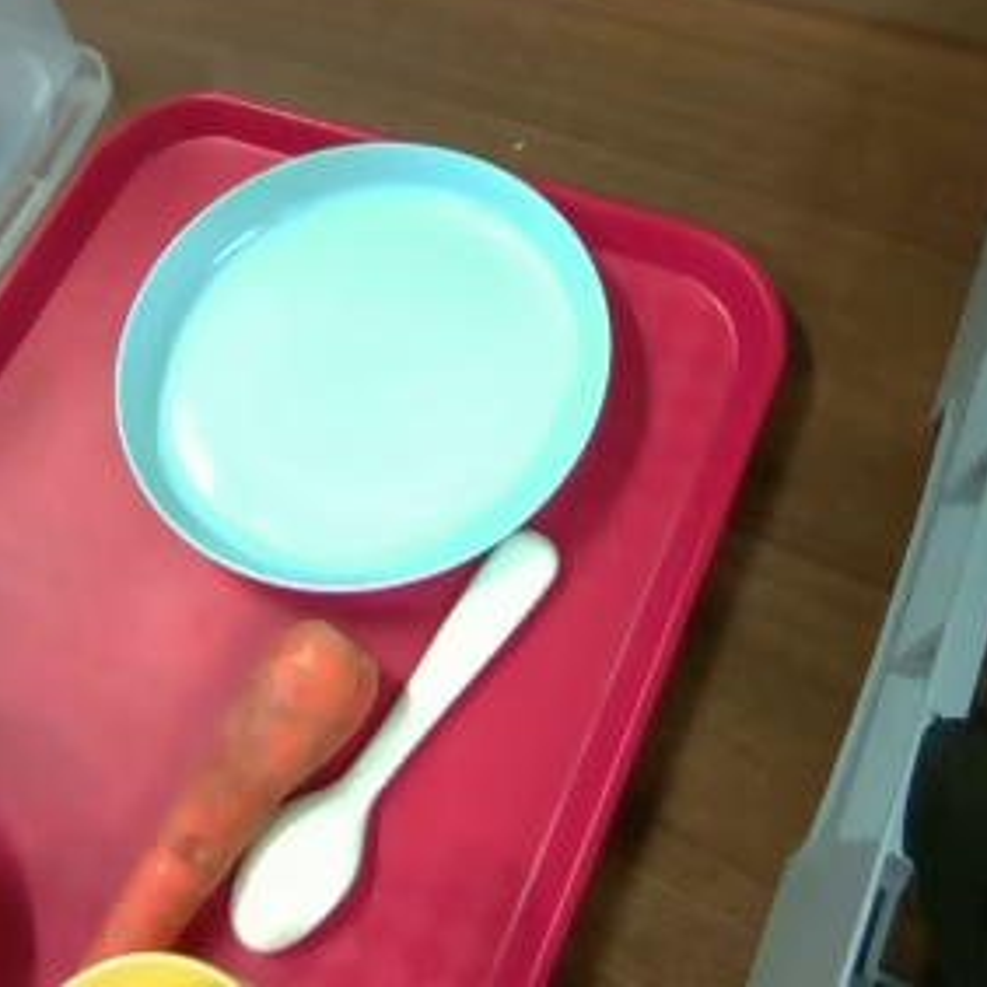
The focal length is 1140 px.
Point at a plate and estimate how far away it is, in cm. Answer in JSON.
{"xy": [362, 351], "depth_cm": 43.4}
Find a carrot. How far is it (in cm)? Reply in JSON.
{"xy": [306, 694], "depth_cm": 34.3}
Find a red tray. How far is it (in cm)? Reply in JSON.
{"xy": [12, 635], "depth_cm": 41.2}
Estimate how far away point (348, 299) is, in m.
0.447
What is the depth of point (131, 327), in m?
0.440
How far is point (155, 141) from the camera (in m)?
0.506
